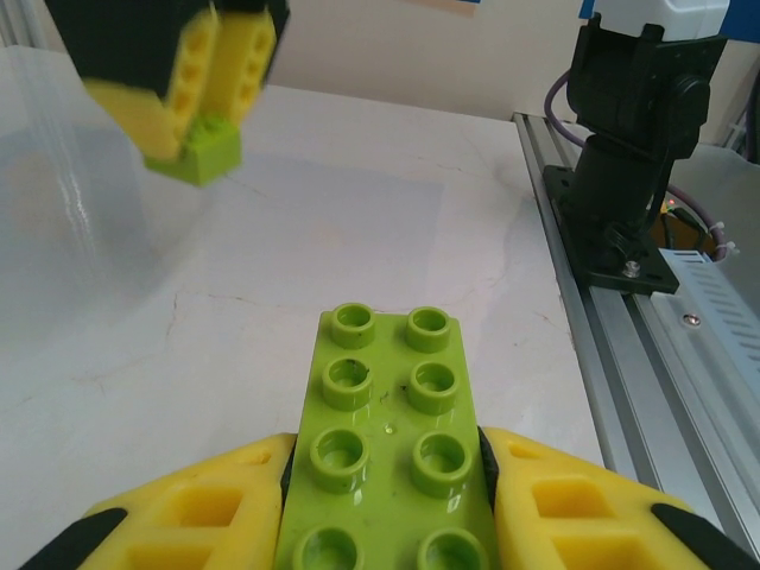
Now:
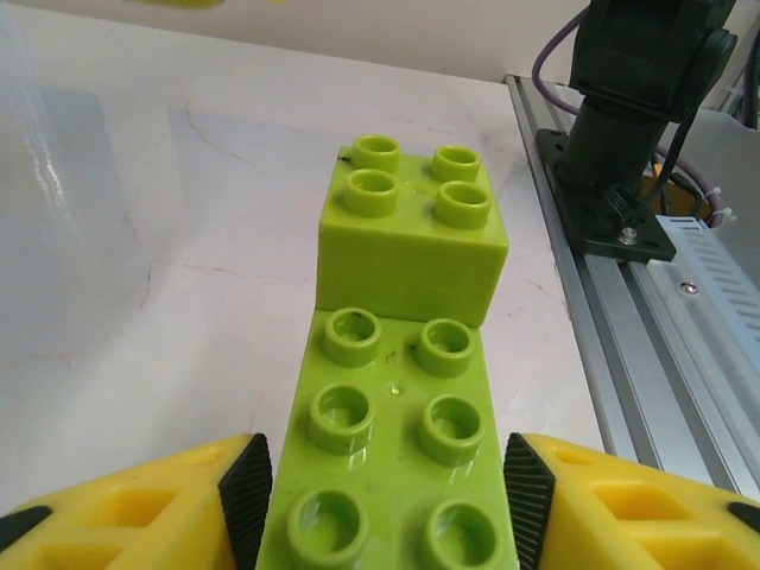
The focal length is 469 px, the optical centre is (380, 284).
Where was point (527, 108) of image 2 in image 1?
[535, 145]
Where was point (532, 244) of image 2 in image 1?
[538, 275]
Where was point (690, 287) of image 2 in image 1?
[693, 319]
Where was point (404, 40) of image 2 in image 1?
[416, 82]
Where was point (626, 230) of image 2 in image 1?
[629, 264]
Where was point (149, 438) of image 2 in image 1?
[174, 455]
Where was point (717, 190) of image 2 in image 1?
[721, 225]
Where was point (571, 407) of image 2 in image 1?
[574, 433]
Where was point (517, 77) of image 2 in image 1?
[524, 115]
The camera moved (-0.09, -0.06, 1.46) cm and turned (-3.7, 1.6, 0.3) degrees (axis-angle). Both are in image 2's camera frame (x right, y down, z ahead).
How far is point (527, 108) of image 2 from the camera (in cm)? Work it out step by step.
Match in image 1: (535, 145)
Lens distortion: small
Corrected for the turn = (535, 145) rotated by (3.7, -1.6, -0.3) degrees = (523, 112)
Disparity in x = 523 - 527 = -4 px, too small to triangulate
Depth ≈ 52.9 cm
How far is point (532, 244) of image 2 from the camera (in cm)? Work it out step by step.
Match in image 1: (538, 275)
Lens distortion: small
Corrected for the turn = (538, 275) rotated by (3.7, -1.6, -0.3) degrees = (524, 244)
Disparity in x = 524 - 532 = -8 px, too small to triangulate
Depth ≈ 31.2 cm
